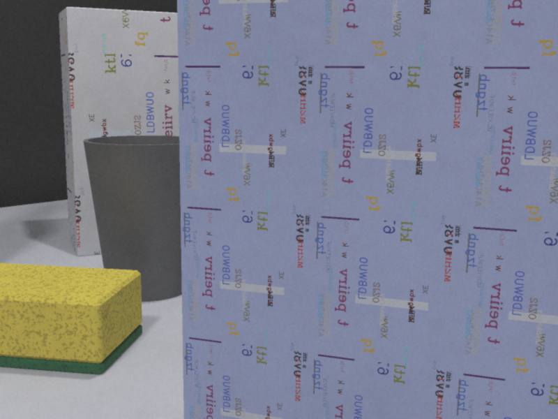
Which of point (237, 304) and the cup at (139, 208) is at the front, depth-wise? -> Point (237, 304)
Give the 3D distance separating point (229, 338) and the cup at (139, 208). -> Around 9.0 inches
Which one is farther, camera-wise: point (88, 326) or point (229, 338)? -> Point (88, 326)
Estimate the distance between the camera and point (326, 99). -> Around 8.7 inches
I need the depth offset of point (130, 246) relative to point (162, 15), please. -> Around -4.9 inches
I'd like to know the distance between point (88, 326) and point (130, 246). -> Around 4.7 inches
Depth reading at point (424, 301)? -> Around 8.8 inches
